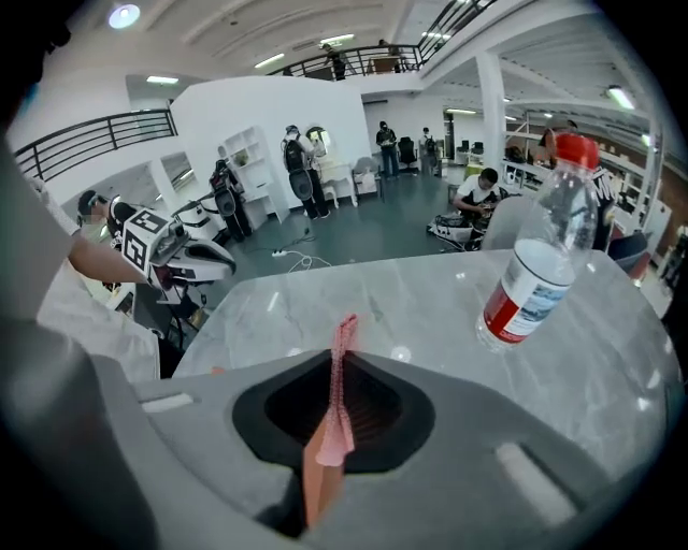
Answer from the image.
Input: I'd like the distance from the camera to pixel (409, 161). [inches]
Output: about 147.0 in
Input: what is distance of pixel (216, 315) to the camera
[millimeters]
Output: about 308 mm
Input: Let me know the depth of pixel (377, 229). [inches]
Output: about 78.3 in
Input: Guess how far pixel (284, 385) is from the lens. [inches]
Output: about 2.4 in
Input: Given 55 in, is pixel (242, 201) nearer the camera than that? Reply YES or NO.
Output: NO
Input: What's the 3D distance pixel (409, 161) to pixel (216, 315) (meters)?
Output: about 5.080 m
